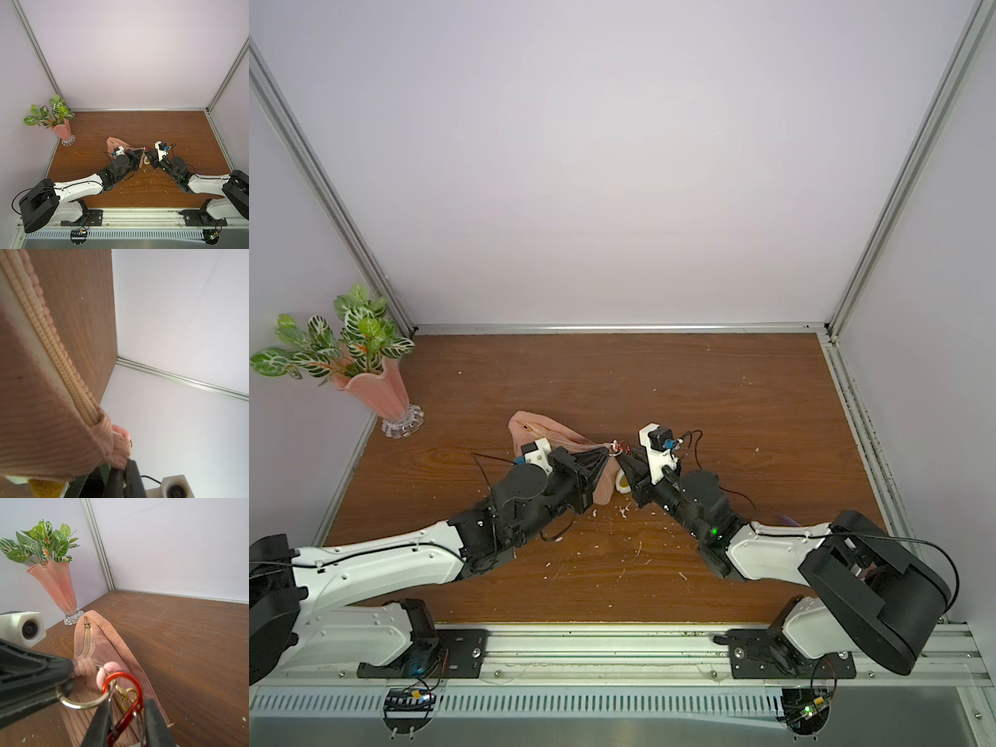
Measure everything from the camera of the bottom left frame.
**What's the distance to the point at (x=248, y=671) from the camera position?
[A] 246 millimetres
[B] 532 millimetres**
A

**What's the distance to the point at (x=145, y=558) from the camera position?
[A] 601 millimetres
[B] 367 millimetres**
A

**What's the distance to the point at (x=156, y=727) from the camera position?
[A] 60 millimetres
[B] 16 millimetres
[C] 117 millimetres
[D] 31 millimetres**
A

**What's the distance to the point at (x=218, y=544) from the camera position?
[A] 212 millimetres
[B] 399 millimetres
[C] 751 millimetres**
B

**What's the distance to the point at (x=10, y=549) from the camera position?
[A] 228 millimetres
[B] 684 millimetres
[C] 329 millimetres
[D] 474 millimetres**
D

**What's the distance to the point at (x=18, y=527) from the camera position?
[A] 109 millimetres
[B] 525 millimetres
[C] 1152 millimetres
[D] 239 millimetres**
B

